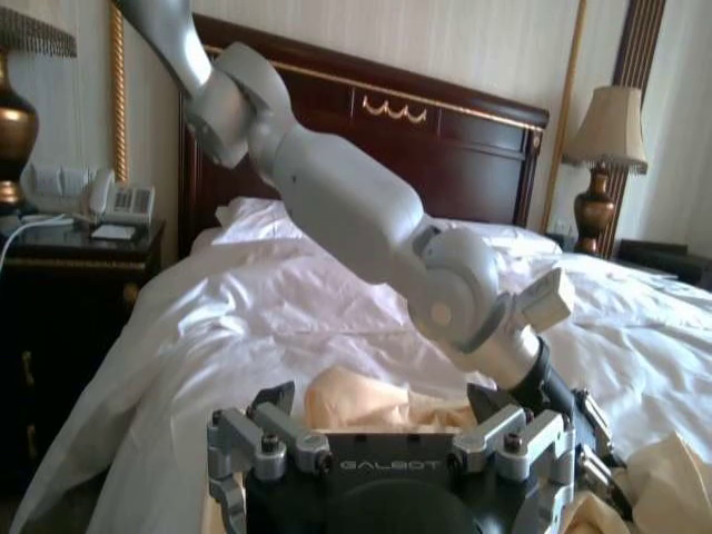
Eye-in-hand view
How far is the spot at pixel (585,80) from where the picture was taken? The spot at pixel (585,80) sits about 221.1 cm away.
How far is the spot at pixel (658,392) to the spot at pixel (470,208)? Just about 145.2 cm.
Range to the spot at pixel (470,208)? It's about 206.2 cm away.
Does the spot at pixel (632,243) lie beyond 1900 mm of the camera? yes
